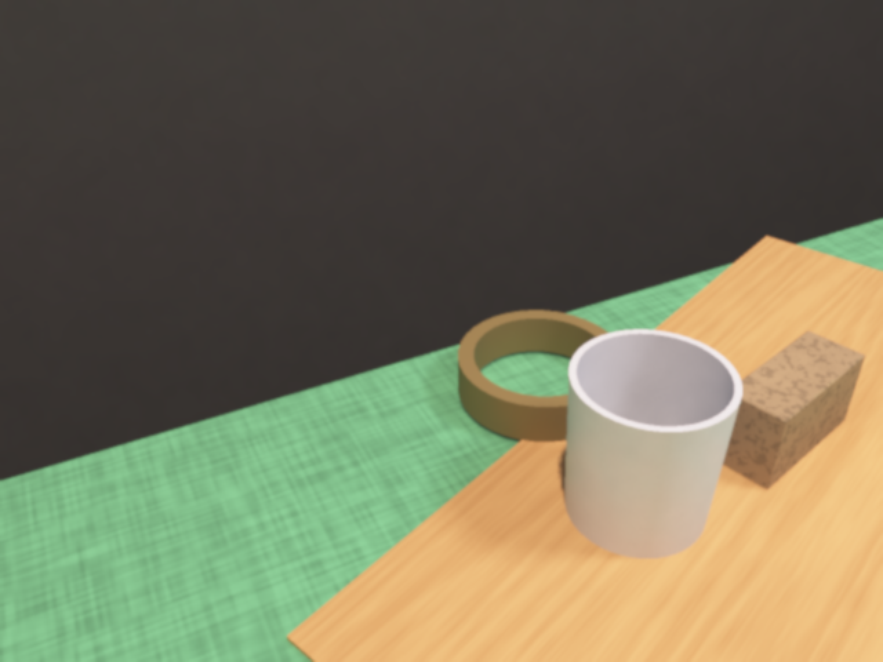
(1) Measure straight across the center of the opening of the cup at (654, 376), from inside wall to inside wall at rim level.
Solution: Approximately 6.8 centimeters.
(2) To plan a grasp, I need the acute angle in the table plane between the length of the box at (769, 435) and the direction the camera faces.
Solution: Approximately 49°.
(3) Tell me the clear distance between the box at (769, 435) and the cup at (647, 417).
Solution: Approximately 2.1 centimeters.
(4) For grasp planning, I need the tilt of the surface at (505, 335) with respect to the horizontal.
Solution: Approximately 90°.
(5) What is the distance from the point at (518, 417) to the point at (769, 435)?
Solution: Approximately 12.4 centimeters.
